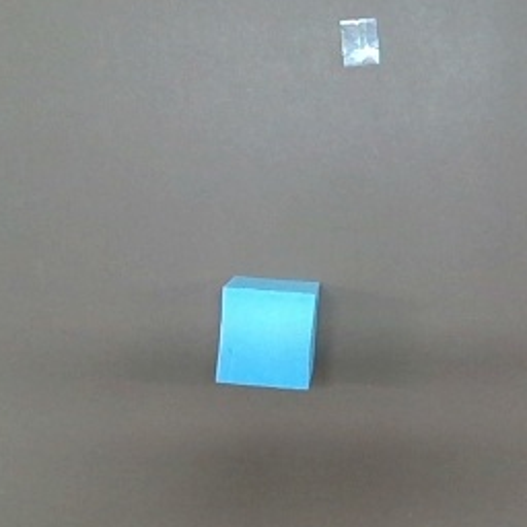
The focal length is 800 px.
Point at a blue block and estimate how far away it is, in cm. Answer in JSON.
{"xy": [268, 313], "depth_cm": 49.2}
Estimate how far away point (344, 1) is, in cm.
52.2
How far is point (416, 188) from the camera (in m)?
0.540
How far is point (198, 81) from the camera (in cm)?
53.0
